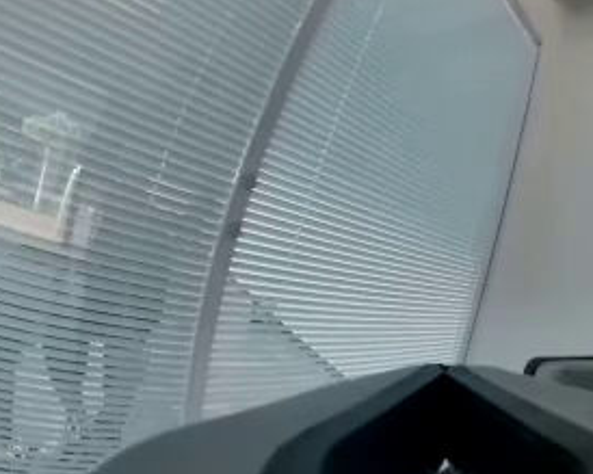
[request] Depth to the point at (x=483, y=299), please. Tell me briefly.
[reply] Roughly 1277 millimeters.
[request] I'm trying to figure out if the point at (x=249, y=176) or the point at (x=399, y=295) is closer to the camera. Which? Answer in a sentence.
[reply] The point at (x=249, y=176) is the nearer one.
[request] What's the camera depth reading for the point at (x=410, y=351)? Tell me briefly.
[reply] Depth: 1097 millimeters.
[request] Based on this photo, what's the distance between the point at (x=483, y=265) and the point at (x=249, y=176)? Tell me briefly.
[reply] Roughly 1032 millimeters in a straight line.
[request] Estimate the distance that separates the point at (x=282, y=133) and the point at (x=410, y=351). Tell me briefly.
[reply] Straight line: 842 millimeters.
